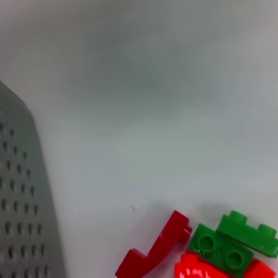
1. Which one is more in the foreground, pixel (62, 25) or pixel (33, 195)?
pixel (33, 195)
2. Which one is more in the foreground, pixel (70, 174) or the block at (222, 249)?
block at (222, 249)
3. Which one is more in the foreground, pixel (113, 227) or pixel (248, 229)?
pixel (248, 229)
4. Please estimate how far pixel (250, 39) lies from the block at (222, 249). (Unit: millimeters) Number only.
130
5. Report the point-to-point distance between pixel (62, 25) and pixel (33, 195). (Unit: millimeters) Number only.
133
6. Is pixel (250, 39) less than 560 millimetres away from where the picture was taken? (yes/no)
yes
7. How far from the camera would you say pixel (137, 186) is? (Unit: millimeters) Number only.
215
8. Find the real distance, not the image one, between pixel (248, 229) and pixel (137, 186). (Unit: millimeters) Number only.
67
